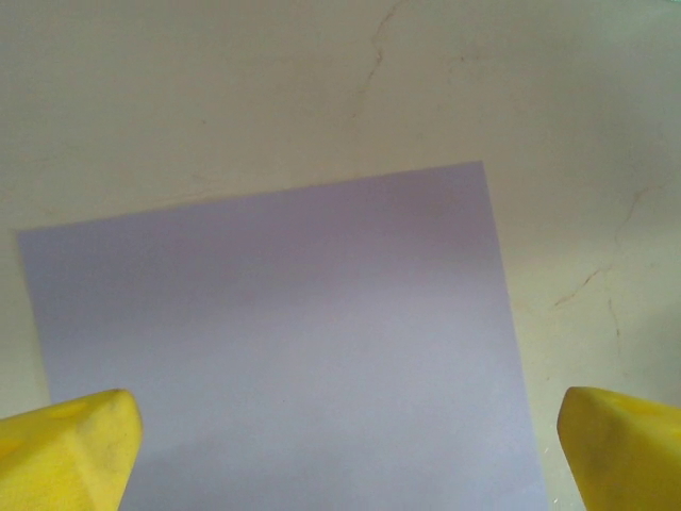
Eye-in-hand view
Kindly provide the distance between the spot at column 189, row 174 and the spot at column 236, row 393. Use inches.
~3.5 inches
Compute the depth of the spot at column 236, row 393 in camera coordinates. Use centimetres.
~16.7 centimetres
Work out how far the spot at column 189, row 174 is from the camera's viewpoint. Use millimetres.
~165 millimetres
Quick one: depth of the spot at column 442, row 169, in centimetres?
~19.6 centimetres
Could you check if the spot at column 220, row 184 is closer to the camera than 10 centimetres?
no
